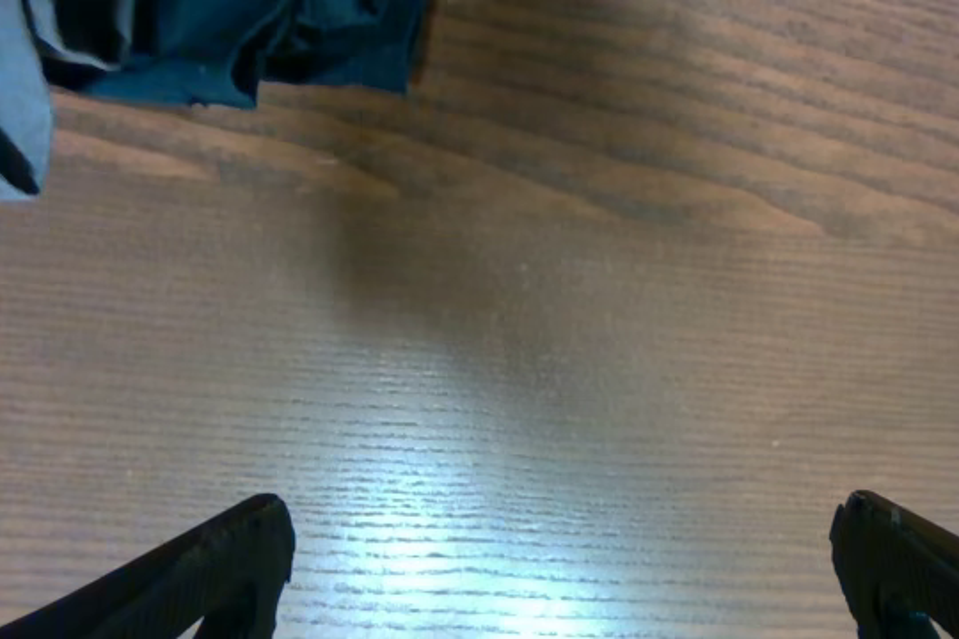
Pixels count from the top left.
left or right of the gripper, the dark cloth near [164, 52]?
Left

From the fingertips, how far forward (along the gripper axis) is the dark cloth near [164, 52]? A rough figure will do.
7cm

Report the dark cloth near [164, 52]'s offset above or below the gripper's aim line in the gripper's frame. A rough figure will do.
7cm up

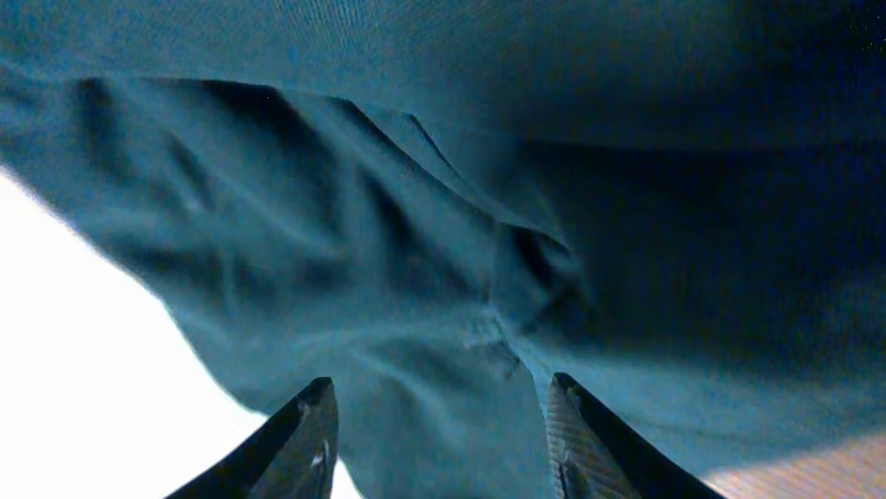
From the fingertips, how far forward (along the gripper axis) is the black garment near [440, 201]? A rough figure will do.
7cm

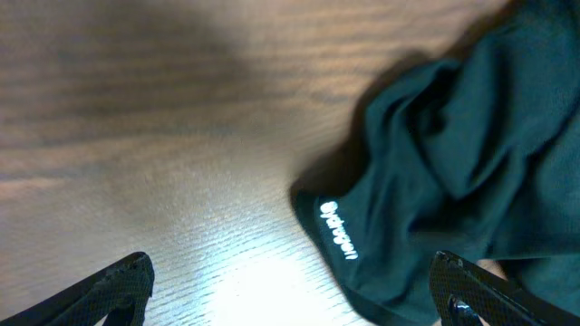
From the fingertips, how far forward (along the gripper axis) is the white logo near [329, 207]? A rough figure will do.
10cm

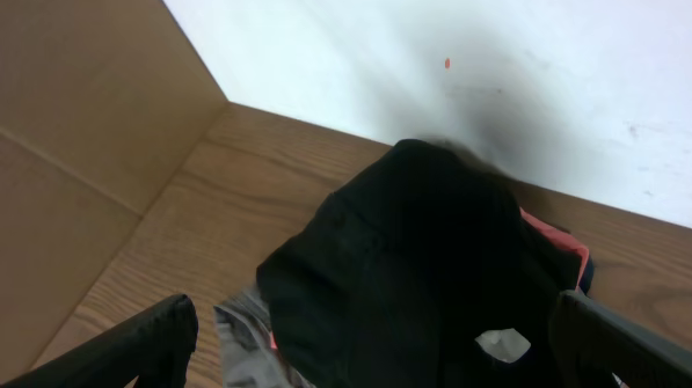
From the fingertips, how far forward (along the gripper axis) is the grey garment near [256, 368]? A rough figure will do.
14cm

